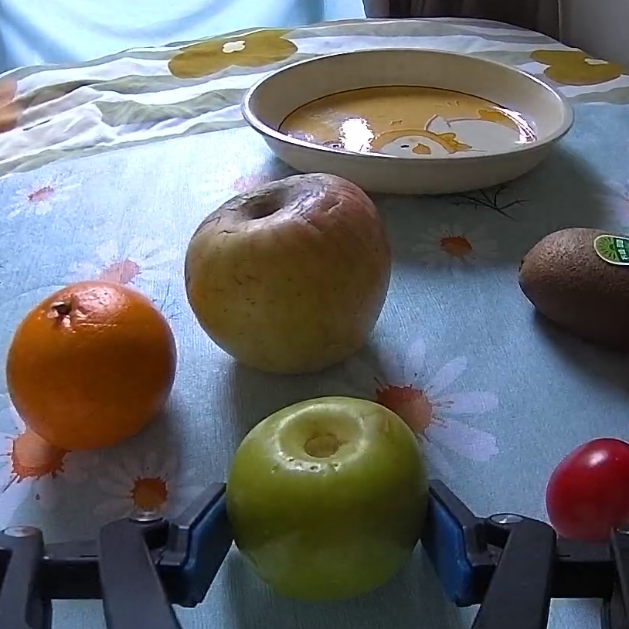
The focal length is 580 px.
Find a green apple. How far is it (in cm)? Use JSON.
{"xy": [325, 493], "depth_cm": 11.9}
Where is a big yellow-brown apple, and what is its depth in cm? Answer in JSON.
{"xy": [290, 266], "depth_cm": 17.2}
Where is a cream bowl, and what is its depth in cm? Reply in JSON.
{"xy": [436, 165], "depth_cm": 25.8}
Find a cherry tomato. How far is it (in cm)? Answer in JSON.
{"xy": [600, 486], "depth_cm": 14.2}
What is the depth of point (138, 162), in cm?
35.2
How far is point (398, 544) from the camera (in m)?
0.124
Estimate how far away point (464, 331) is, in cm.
22.3
